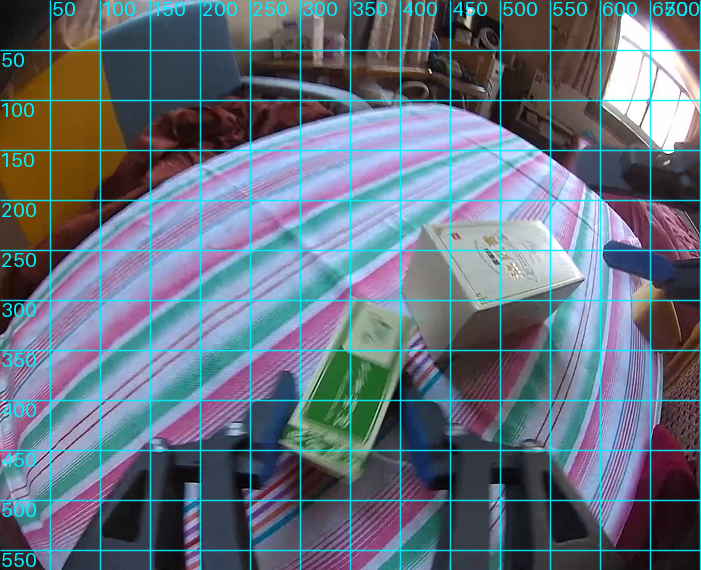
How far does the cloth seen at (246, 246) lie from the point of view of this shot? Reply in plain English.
The cloth seen at (246, 246) sits about 16.8 centimeters away.

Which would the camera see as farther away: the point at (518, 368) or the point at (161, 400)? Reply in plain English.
The point at (518, 368) is more distant.

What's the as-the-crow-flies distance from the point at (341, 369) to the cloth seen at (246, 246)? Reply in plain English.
About 11.3 centimeters.

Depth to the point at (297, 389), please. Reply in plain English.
I'd say 11.5 centimeters.

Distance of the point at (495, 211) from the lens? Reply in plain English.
Looks like 21.4 centimeters.

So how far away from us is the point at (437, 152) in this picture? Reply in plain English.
Close to 26.9 centimeters.

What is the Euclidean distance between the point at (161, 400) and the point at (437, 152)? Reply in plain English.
I get 34.7 centimeters.

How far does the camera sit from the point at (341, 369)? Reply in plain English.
Roughly 10.0 centimeters from the viewpoint.

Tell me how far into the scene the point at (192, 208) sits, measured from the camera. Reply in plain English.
Roughly 18.8 centimeters from the viewpoint.

